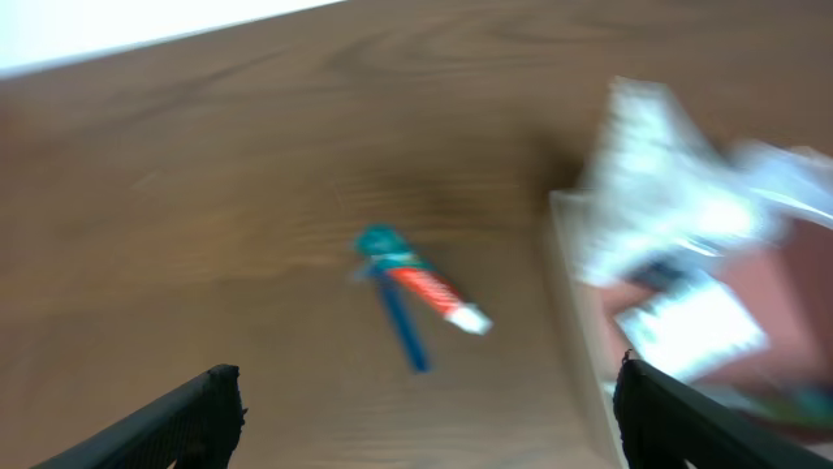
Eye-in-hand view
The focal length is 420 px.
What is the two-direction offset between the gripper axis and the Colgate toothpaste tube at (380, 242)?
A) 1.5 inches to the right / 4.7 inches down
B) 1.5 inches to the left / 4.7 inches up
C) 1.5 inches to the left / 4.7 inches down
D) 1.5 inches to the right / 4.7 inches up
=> C
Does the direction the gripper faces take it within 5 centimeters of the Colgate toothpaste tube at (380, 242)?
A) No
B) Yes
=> A
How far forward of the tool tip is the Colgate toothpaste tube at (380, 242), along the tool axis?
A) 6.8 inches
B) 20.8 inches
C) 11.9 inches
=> C
